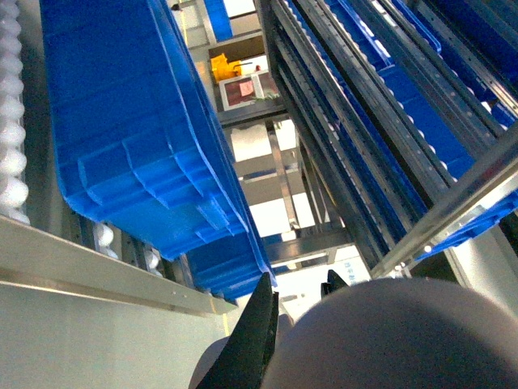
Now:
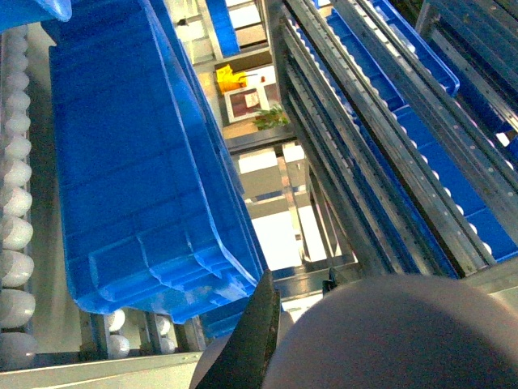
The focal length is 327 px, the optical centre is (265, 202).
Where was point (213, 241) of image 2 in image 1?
[192, 145]
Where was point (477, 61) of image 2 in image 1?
[461, 30]
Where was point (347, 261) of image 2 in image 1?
[335, 227]
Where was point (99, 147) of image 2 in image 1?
[87, 72]
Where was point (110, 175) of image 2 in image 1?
[98, 94]
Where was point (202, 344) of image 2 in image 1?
[190, 282]
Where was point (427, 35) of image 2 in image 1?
[414, 6]
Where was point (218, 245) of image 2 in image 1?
[196, 148]
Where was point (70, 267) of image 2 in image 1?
[60, 170]
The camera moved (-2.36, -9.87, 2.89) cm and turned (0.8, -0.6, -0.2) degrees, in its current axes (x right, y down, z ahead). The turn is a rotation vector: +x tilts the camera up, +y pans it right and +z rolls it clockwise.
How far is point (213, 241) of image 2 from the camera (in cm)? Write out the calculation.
Match in image 1: (192, 145)
Lens distortion: small
Without the rotation = (192, 145) rotated by (-0.8, 0.6, 0.2) degrees = (196, 150)
Shift in y = 150 - 241 = -91 px
Pixels from centre = 150 - 202 = -52 px
Depth = (focal length · move down - pixels from centre · move ahead) / shift = (327 · (-9.87) - (-52) · 2.89) / (-91) = (-3227.49 - (-150.28)) / (-91) = -3077.21 / (-91) = 33.8 cm
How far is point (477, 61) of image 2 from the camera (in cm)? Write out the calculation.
Match in image 1: (461, 30)
Lens distortion: small
Without the rotation = (461, 30) rotated by (-0.8, 0.6, 0.2) degrees = (465, 35)
Shift in y = 35 - 61 = -26 px
Pixels from centre = 35 - 202 = -167 px
Depth = (focal length · move down - pixels from centre · move ahead) / shift = (327 · (-9.87) - (-167) · 2.89) / (-26) = (-3227.49 - (-482.63)) / (-26) = -2744.86 / (-26) = 105.6 cm
